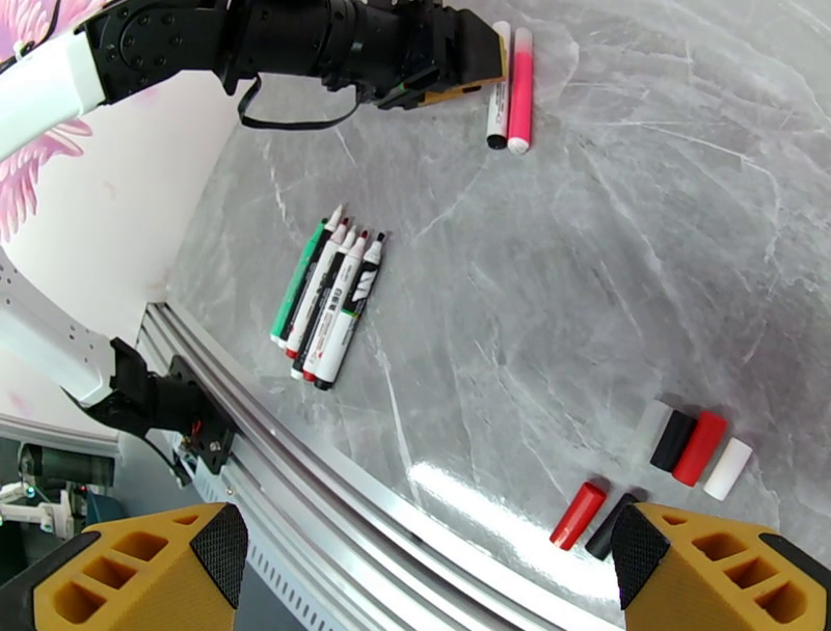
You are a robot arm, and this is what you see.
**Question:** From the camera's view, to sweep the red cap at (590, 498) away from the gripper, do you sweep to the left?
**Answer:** No.

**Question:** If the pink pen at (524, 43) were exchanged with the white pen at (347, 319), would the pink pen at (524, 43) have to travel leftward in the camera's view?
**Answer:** Yes.

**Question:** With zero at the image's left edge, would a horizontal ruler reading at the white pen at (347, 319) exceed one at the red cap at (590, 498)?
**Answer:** No.

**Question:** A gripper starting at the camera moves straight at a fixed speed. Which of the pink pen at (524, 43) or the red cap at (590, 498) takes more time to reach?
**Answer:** The pink pen.

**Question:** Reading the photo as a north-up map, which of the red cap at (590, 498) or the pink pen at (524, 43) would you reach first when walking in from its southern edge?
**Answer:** The red cap.

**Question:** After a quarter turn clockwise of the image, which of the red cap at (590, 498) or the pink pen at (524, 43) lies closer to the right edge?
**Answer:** The pink pen.

